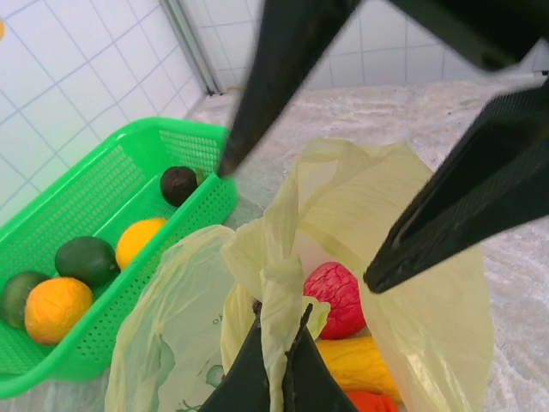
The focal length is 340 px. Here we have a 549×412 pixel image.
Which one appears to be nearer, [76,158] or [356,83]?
[76,158]

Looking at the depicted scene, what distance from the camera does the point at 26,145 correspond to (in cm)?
48.4

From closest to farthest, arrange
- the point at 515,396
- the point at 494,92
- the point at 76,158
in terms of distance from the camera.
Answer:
the point at 515,396, the point at 494,92, the point at 76,158

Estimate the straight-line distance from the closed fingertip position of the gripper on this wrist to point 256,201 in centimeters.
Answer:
39.5

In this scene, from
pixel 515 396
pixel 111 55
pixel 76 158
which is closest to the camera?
pixel 515 396

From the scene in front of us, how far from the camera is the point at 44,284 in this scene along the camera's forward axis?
0.391 metres

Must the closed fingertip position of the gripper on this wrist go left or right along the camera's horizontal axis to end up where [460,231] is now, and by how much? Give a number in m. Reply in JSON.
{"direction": "right", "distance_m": 0.042}

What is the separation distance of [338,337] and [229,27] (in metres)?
0.649

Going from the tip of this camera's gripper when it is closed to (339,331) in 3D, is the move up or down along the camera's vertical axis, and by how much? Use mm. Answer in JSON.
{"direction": "down", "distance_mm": 78}

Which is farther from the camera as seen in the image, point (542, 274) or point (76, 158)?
point (76, 158)

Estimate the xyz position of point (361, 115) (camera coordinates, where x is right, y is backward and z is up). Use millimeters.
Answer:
(144, -549, 151)

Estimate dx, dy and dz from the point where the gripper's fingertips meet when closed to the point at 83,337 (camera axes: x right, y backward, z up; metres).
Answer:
(-0.180, -0.217, -0.089)

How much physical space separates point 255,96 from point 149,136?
521mm

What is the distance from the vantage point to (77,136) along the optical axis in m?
0.551

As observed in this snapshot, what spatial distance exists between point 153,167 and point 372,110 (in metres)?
0.382

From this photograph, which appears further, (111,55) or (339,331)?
(111,55)

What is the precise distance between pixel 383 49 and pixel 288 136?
0.837 ft

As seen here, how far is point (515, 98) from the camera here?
0.320 feet

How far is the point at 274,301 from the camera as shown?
0.269 feet

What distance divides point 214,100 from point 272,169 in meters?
0.301

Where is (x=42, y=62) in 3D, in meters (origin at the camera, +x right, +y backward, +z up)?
(-0.343, -0.493, 0.215)

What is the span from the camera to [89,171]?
0.514 meters

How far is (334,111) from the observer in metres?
0.580

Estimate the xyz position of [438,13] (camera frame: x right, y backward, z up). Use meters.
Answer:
(0.048, -0.097, 0.057)

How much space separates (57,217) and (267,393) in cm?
53.8

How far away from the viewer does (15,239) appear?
17.93 inches

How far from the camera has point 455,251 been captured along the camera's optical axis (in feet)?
0.261
